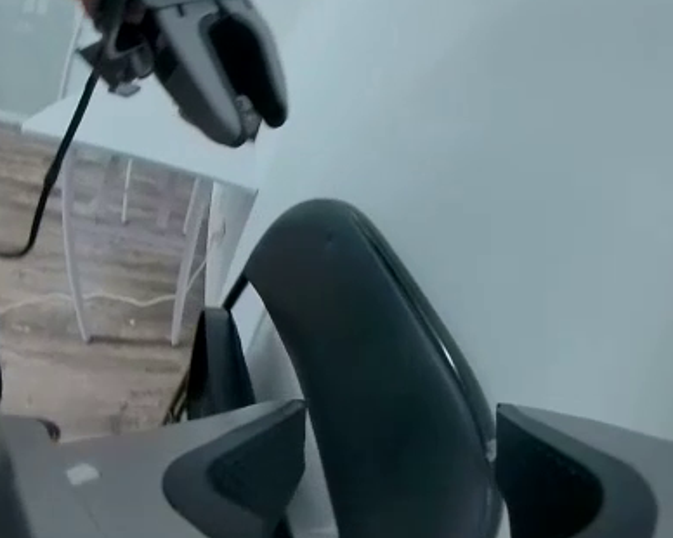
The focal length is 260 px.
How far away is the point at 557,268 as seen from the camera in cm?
12.2

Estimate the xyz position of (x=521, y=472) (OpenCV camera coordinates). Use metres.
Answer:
(0.047, 0.057, 0.049)

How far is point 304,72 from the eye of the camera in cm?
61.0

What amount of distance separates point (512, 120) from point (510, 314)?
0.493 feet

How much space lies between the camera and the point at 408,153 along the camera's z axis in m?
0.249

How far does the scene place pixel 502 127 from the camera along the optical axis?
6.47 inches

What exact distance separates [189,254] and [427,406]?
0.854m

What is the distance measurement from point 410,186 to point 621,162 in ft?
0.579

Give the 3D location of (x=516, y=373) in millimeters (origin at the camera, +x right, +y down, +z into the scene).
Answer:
(111, 68, 133)

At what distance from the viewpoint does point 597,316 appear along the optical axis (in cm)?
9.8

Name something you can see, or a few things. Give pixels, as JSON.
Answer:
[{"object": "backrest", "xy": [372, 396]}]

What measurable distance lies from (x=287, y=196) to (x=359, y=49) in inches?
11.79

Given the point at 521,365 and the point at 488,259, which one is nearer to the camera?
the point at 521,365

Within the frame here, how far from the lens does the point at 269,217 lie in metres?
0.577

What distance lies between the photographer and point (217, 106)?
5.89 inches

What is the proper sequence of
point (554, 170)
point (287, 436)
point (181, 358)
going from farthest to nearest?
point (181, 358) → point (554, 170) → point (287, 436)

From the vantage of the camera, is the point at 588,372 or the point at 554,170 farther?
the point at 554,170

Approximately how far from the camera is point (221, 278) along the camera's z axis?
2.951 feet
